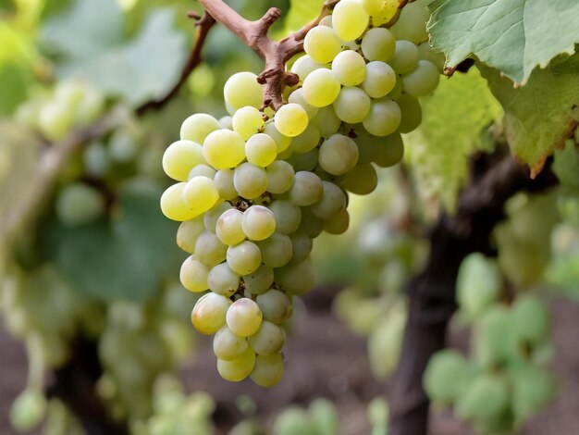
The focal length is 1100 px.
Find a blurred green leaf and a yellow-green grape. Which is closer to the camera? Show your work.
Blurred green leaf: at (117, 250), depth ≈ 85.9 cm
Yellow-green grape: at (224, 149), depth ≈ 43.5 cm
Comparison: 43.5 < 85.9
Answer: yellow-green grape
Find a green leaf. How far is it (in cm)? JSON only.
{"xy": [450, 133], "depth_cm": 54.2}
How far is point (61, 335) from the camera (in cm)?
90.3
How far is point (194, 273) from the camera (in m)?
0.445
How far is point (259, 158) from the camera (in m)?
0.432
